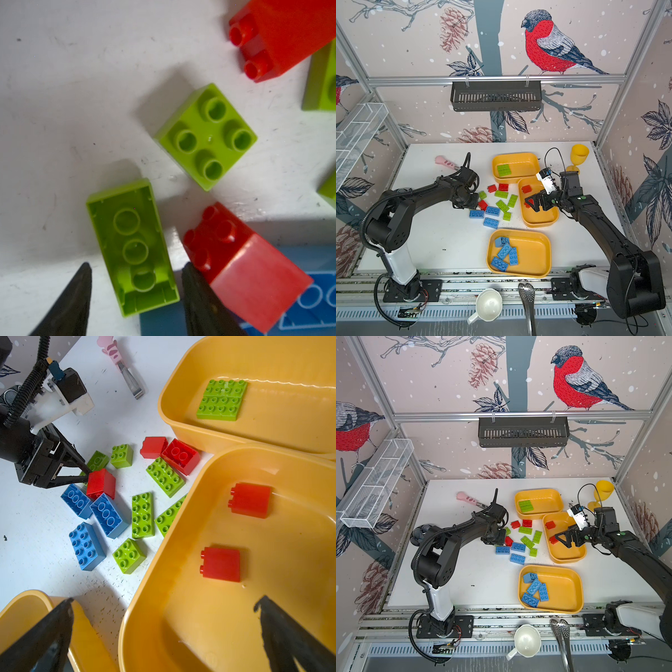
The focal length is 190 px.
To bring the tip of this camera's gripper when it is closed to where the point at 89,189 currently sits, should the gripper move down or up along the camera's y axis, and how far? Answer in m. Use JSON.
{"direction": "up", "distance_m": 0.038}

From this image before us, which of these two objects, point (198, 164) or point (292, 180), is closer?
point (198, 164)

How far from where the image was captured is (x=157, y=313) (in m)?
0.11

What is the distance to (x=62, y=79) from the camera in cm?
8.1

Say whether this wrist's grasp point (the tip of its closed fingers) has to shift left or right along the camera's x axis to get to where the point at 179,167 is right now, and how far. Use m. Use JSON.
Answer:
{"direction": "right", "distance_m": 0.022}

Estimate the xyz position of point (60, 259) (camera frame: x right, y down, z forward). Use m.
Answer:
(-0.061, 0.048, 0.099)

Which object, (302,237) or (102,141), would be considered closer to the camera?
(102,141)

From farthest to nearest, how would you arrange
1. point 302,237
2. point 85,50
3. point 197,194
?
point 302,237
point 197,194
point 85,50

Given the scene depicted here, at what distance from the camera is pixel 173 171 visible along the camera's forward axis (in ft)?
0.34

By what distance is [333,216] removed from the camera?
134 mm

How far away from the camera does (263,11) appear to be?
0.278 ft

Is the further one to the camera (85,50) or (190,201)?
(190,201)

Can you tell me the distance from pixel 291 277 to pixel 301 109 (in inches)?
3.07

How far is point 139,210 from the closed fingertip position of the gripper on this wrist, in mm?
30

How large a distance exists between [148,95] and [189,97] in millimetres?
20

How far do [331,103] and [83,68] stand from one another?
120 mm

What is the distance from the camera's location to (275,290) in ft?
0.30

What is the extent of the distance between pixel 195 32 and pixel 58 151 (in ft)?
0.28

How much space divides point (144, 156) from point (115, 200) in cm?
2.6

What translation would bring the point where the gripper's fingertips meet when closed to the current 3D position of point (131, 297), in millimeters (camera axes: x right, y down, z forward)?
(-3, 16, 8)

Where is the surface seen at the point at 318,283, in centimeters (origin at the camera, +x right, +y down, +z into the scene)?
(7.6, 5.6, 11.4)

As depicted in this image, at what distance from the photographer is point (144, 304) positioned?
0.10 m

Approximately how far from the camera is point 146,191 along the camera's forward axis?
9.1 cm

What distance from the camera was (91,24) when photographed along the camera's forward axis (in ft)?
0.26

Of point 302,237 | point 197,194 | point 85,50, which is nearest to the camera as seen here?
point 85,50

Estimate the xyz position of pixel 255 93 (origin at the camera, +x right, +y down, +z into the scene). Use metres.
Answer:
(0.043, -0.036, 0.106)
